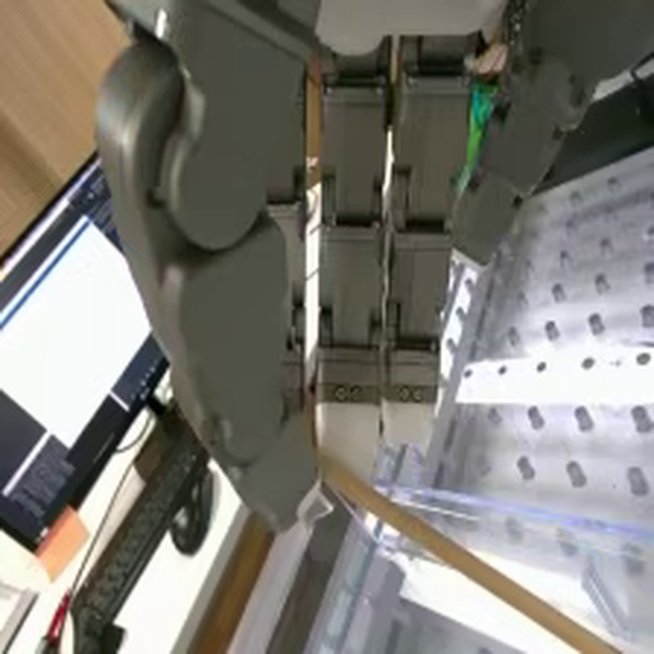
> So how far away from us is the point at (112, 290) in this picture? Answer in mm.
811 mm
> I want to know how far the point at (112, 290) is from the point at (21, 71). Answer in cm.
189.0 cm
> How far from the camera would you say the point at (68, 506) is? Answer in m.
0.742 m
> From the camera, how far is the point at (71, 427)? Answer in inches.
29.8 in
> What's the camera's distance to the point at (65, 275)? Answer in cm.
77.8 cm
